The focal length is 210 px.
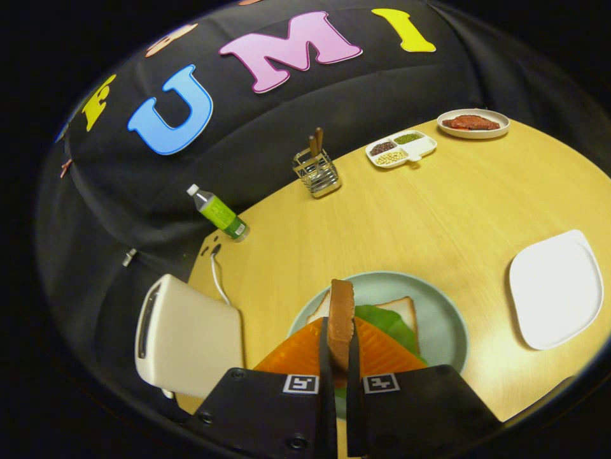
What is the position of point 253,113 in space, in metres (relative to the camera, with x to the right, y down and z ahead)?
(-0.168, -0.383, 0.510)

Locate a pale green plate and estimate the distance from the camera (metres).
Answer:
(437, 306), 0.171 metres

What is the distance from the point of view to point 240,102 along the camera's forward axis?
1.576 feet

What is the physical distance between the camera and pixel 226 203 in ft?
2.37

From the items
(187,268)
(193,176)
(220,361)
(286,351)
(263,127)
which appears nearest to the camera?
(286,351)

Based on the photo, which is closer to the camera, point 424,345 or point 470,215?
point 424,345

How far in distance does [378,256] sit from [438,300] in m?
0.12

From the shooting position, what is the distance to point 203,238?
2.740 feet

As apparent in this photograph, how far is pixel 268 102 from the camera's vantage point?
0.49m

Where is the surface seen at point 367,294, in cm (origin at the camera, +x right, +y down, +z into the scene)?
(7.3, 9.0, 23.3)

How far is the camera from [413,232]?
0.27 m

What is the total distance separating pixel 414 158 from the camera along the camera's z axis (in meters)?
0.37

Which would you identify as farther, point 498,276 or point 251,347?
point 251,347

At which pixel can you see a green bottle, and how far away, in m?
(219, 213), 0.523 m

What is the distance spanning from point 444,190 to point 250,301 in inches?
16.17

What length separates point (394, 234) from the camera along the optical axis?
0.945 feet

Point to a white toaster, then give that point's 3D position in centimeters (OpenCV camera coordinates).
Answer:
(186,338), at (-16.4, 15.5, 20.1)

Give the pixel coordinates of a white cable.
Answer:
(214, 269)

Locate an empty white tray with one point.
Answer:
(555, 289)

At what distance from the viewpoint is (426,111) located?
0.49 metres

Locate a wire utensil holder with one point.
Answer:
(316, 171)

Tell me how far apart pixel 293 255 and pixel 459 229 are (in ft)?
0.93

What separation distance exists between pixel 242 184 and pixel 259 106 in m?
0.30
